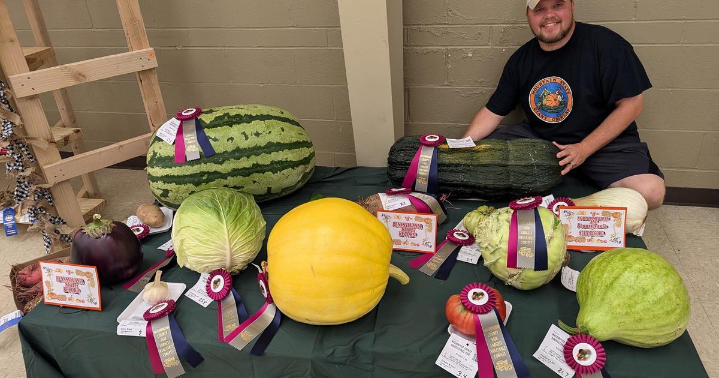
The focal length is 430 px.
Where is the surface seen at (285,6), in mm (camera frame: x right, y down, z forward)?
(-533, -1315, 3088)

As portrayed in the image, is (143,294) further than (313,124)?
No

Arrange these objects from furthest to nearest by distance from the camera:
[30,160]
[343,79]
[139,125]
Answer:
[139,125], [343,79], [30,160]

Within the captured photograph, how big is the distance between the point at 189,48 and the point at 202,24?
0.23 m

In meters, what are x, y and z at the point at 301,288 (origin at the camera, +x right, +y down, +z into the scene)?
(-0.19, 0.32, 1.37)

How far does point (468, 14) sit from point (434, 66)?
404 mm

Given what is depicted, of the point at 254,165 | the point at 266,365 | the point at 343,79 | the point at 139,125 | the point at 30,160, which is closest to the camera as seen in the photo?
the point at 266,365

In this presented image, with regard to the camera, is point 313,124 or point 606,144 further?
point 313,124

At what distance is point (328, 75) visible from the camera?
3.28m

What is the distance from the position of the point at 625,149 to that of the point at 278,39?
246cm

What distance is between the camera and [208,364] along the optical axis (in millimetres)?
1557

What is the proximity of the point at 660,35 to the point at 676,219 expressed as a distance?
1.24m

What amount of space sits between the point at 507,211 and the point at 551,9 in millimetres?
1452

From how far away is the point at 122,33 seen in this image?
11.5 ft

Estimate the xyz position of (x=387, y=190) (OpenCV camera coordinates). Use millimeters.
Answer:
(140, 8, 2154)

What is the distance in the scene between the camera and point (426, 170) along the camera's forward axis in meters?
2.29

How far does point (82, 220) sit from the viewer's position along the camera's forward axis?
2842 millimetres

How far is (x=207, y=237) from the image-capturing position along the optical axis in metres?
1.64

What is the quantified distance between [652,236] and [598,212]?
1.34 meters

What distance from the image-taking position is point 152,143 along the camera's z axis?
7.45 feet

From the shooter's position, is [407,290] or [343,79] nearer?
[407,290]

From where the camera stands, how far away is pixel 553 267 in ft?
4.89

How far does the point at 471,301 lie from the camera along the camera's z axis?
1.40m
